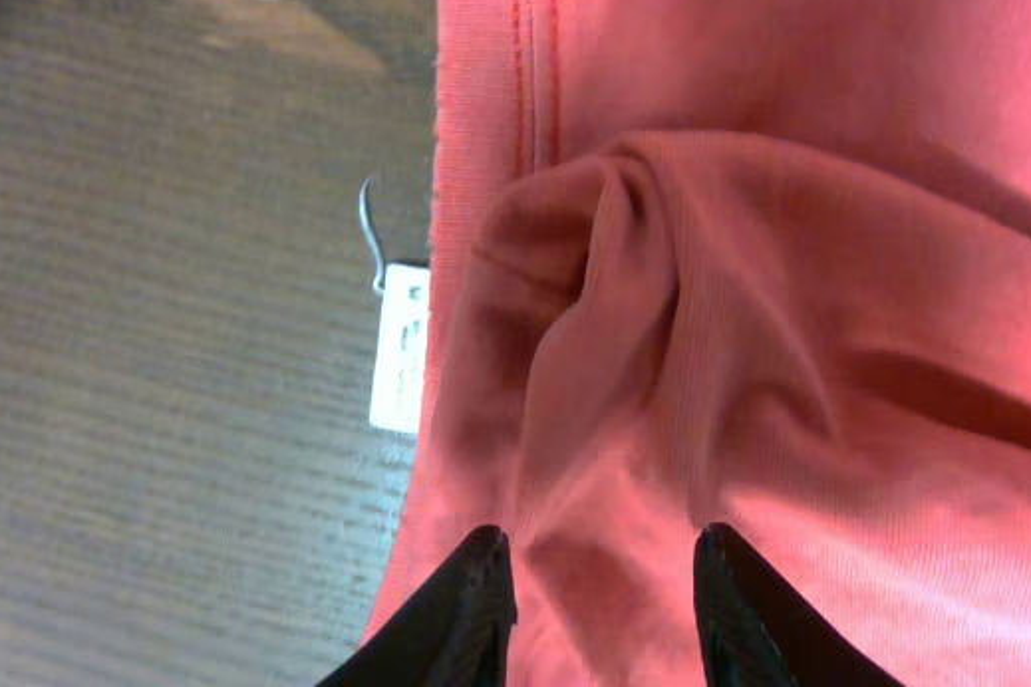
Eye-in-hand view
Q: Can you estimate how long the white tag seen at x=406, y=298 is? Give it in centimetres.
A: 3.3
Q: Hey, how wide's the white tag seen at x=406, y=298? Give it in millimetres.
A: 10
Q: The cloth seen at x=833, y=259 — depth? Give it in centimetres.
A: 11.1
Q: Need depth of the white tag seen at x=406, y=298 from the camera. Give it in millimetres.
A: 121
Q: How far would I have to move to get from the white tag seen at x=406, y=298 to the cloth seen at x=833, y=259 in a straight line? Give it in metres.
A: 0.077
